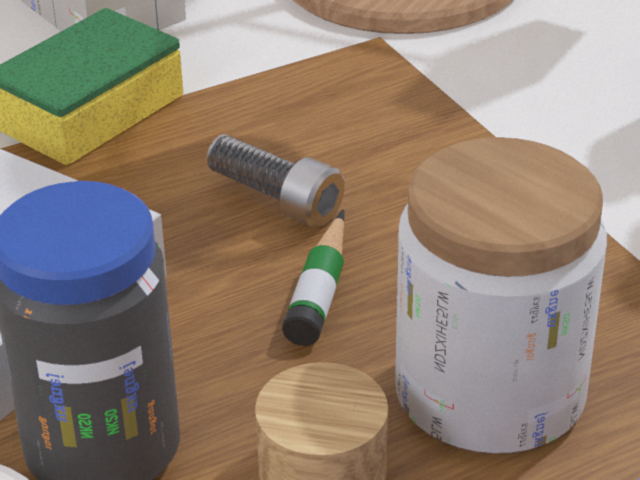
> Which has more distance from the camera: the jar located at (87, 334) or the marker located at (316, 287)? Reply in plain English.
That would be the marker.
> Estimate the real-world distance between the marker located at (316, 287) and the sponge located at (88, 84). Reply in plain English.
My estimate is 184 millimetres.
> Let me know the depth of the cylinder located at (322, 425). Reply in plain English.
The camera is 582 millimetres from the cylinder located at (322, 425).
